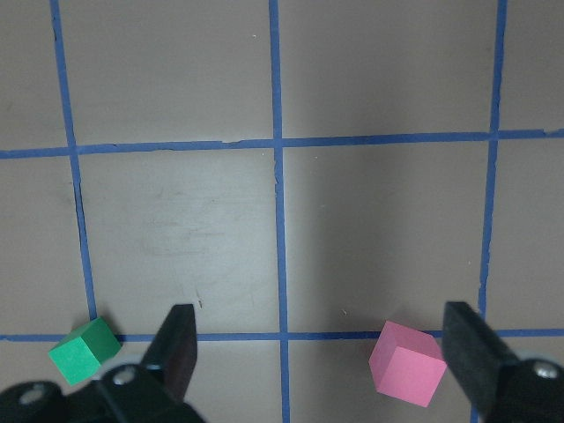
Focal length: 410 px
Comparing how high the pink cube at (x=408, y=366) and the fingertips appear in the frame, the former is lower.
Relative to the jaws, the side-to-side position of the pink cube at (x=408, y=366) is 11.2 centimeters right.
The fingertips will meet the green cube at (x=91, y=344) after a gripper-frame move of 24.7 centimeters left, 17.8 centimeters down and 28.1 centimeters forward.
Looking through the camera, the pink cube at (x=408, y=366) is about 44.5 centimeters away.
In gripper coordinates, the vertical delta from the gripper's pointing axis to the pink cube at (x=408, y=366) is 18.5 centimeters down.
